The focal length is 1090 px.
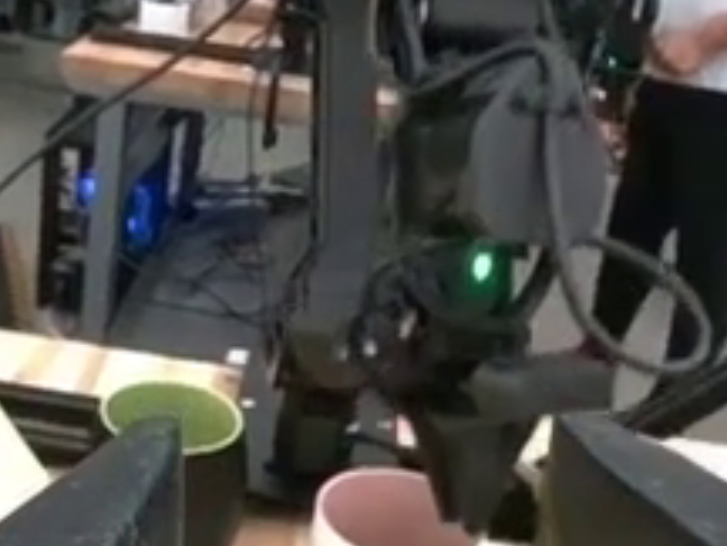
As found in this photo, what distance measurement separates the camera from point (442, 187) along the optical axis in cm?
50.0

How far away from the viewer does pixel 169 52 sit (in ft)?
7.923

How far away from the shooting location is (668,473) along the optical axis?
0.093 m

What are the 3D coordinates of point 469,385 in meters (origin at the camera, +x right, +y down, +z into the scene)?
(0.048, 0.053, 0.521)

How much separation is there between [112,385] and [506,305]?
425 mm

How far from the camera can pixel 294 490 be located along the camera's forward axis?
0.754 meters

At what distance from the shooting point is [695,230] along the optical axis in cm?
232.4

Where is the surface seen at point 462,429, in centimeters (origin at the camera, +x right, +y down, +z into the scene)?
(4.6, 7.5, 52.6)

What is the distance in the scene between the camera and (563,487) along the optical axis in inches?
4.06

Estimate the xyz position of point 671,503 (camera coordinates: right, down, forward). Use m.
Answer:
(0.023, 0.018, 0.085)

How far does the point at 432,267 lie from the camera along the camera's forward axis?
50.9cm

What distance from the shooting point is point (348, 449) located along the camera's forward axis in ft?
2.472

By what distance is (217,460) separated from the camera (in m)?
0.659
